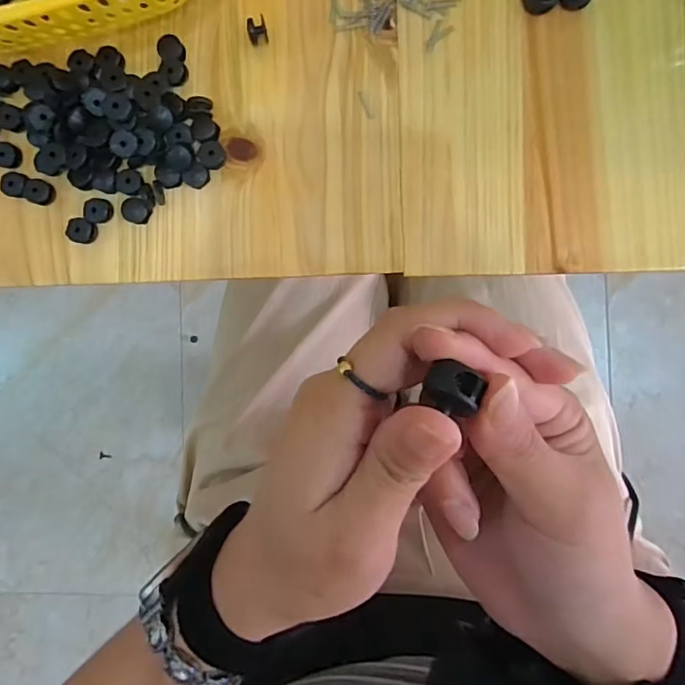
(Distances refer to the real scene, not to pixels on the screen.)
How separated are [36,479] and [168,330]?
1.381 feet

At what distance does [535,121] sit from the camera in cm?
26.1

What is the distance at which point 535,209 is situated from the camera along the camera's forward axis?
26.7 cm

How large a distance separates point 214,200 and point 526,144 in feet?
0.539

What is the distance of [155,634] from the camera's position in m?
0.209

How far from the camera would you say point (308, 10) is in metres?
0.253

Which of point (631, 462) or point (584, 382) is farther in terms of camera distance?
point (631, 462)

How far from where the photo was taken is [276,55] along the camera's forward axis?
0.256 metres

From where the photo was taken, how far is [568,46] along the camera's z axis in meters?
0.257

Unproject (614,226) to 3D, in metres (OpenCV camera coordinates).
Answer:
(0.135, -0.060, 0.266)

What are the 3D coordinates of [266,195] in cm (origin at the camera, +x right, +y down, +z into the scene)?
(-4.1, -7.9, 26.4)

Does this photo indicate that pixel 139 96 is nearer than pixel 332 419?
No

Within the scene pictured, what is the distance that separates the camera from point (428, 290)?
1.426 ft

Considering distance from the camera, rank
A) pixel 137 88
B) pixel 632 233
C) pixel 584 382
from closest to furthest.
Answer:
pixel 137 88
pixel 632 233
pixel 584 382

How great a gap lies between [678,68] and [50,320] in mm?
1080

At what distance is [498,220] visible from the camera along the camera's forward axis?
0.267m

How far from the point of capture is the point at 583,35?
25.6cm

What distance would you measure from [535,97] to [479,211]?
2.55 inches

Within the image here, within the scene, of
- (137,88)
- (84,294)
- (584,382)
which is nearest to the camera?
(137,88)

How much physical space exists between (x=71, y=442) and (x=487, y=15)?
1077mm

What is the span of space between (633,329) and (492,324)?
1.008m

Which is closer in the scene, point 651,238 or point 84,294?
point 651,238

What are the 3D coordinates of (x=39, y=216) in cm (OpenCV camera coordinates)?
(-16.6, -7.0, 26.4)
